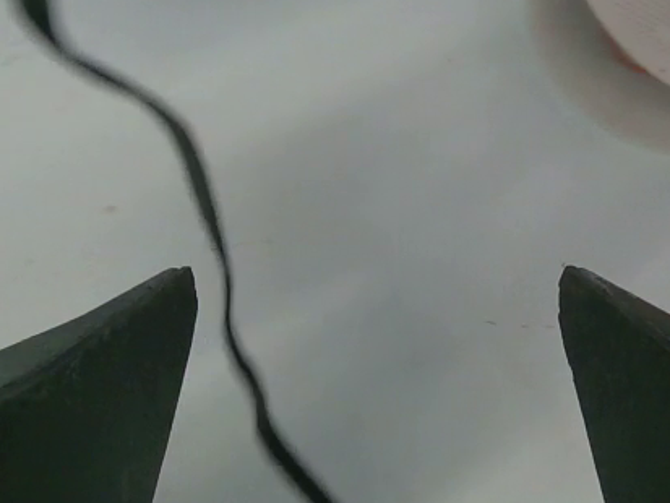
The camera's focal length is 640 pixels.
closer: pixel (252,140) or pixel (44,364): pixel (44,364)
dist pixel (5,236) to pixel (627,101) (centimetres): 37.0
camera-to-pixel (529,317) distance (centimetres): 35.2
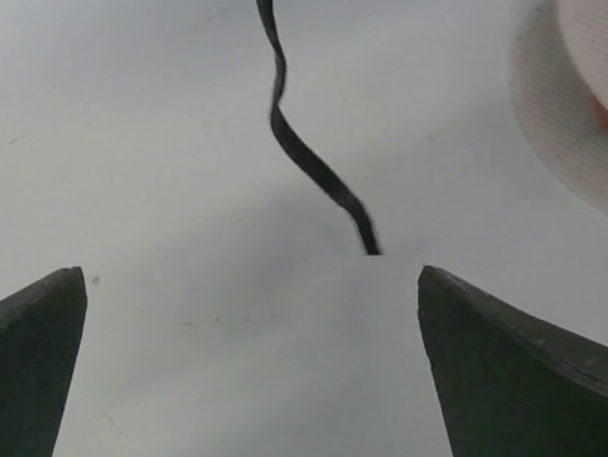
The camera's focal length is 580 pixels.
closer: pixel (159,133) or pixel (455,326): pixel (455,326)
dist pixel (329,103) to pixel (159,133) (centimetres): 10.8
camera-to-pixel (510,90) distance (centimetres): 38.3
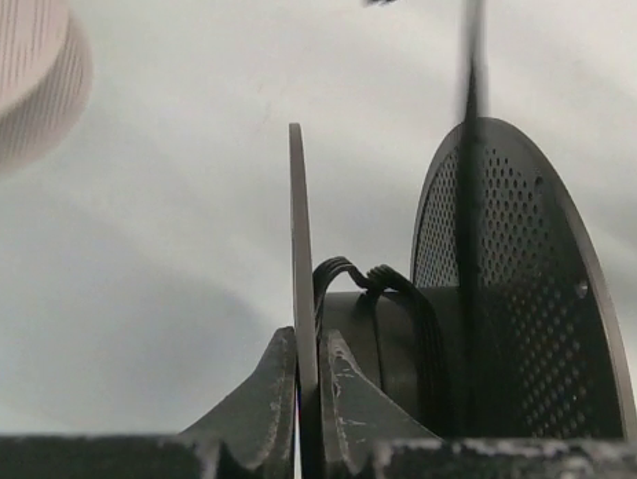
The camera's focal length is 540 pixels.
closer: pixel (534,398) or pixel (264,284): pixel (534,398)
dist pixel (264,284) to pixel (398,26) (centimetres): 27.5
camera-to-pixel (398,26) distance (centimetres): 51.0
